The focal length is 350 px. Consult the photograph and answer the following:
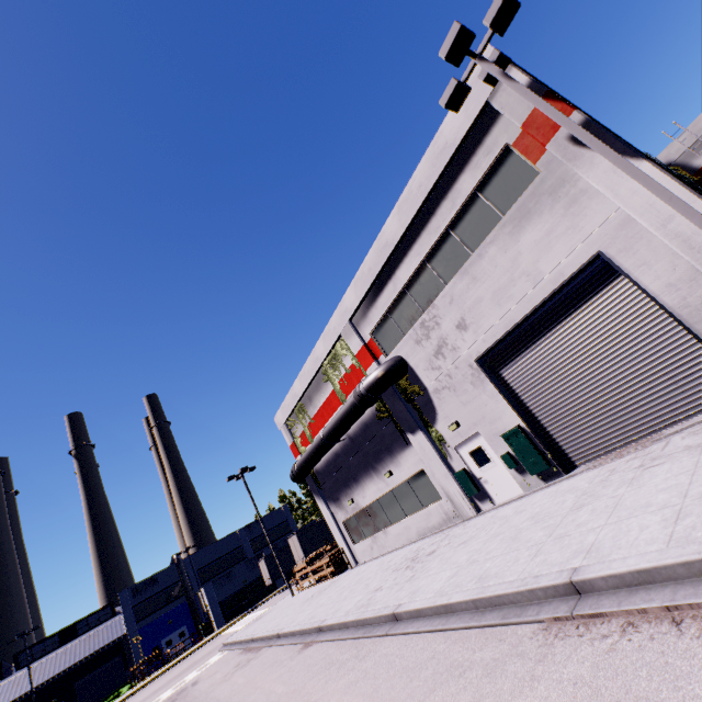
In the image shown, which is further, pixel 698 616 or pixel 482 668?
pixel 482 668

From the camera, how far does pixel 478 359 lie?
1259 centimetres

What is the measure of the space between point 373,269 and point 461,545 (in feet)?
35.3

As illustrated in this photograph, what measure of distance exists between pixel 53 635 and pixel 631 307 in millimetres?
73154

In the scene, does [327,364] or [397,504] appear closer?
[397,504]

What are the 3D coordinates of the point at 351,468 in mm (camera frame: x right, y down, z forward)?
(31, 6693, 19922)

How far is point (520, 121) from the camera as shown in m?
9.90

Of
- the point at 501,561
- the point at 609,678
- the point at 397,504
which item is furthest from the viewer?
the point at 397,504

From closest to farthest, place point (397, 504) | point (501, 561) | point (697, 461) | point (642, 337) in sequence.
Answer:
point (697, 461)
point (501, 561)
point (642, 337)
point (397, 504)

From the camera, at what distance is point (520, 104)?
9.82m

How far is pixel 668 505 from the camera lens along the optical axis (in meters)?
5.28

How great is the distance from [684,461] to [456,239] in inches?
347

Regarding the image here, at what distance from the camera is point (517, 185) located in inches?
417

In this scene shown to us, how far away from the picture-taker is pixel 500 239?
11.2 metres

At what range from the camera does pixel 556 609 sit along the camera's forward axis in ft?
16.1

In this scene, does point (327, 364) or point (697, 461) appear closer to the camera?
point (697, 461)

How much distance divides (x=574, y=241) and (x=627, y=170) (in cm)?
269

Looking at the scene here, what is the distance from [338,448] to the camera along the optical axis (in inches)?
809

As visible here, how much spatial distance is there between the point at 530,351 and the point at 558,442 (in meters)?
3.05

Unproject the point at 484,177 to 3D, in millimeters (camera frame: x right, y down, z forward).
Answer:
(4274, -5576, 11258)

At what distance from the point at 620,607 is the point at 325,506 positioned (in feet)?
66.6

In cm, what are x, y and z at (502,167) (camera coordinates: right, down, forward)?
(468, -566, 1081)

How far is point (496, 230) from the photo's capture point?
11203mm
